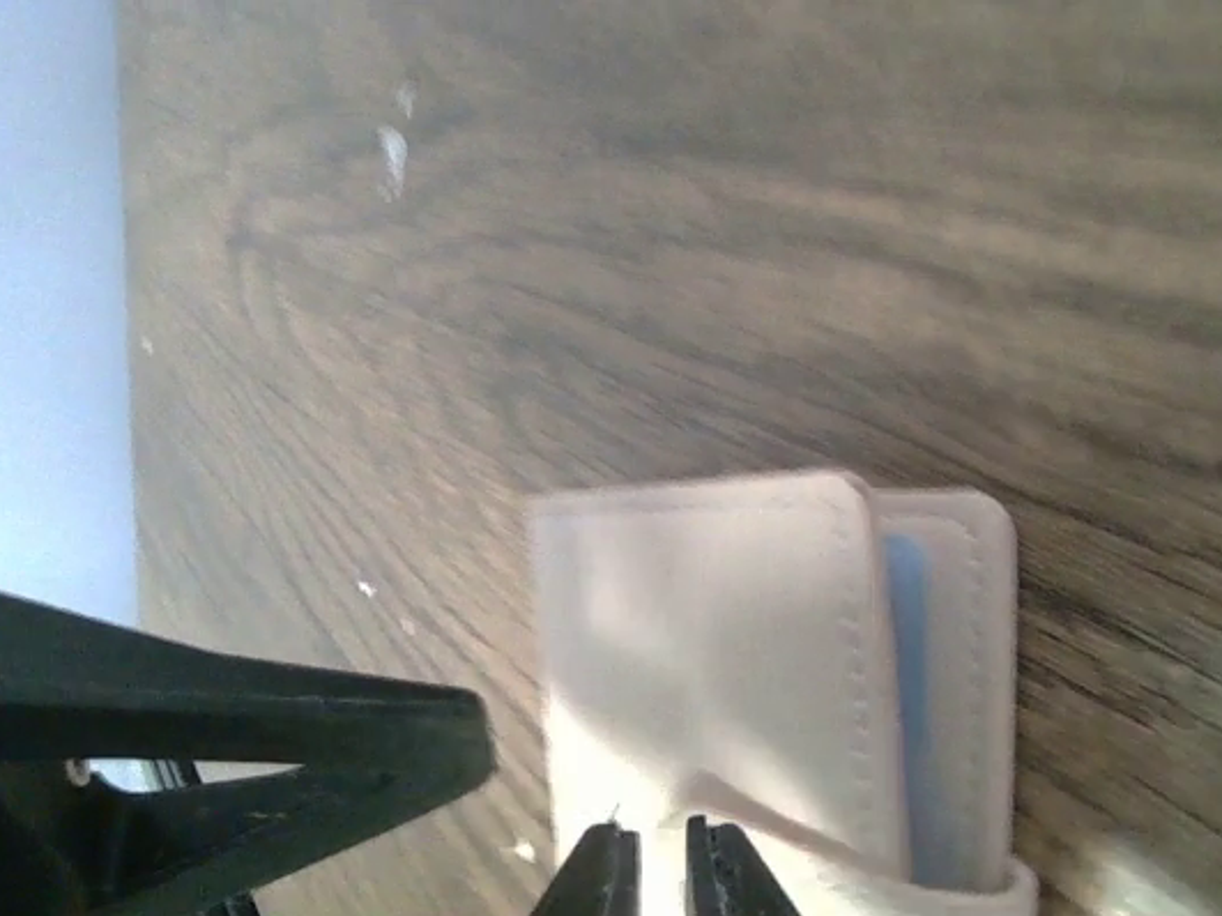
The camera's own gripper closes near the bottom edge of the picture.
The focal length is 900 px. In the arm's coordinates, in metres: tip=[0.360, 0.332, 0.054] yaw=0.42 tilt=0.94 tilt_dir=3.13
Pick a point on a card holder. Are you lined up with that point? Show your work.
Card holder: pixel (776, 657)
Where the gripper would land if it went straight down: (780, 834)
Error right in the image ≈ 0.000 m
Error up in the image ≈ 0.021 m
Image right, in the arm's axes = (cos(yaw), sin(yaw)) = (cos(0.42), sin(0.42)) = (0.913, 0.408)
Image up, in the arm's axes = (-sin(yaw), cos(yaw)) = (-0.408, 0.913)
Move = error right × image right + error up × image up = 0.000 × (0.913, 0.408) + 0.021 × (-0.408, 0.913) = (-0.009, 0.019) m
New position = tip + move = (0.360, 0.332) + (-0.009, 0.019) = (0.351, 0.351) m
Distance to move = √((-0.009)² + 0.019²) = 0.021 m
Lined up (within 0.02 m)? 0.021 ≥ 0.02, so no
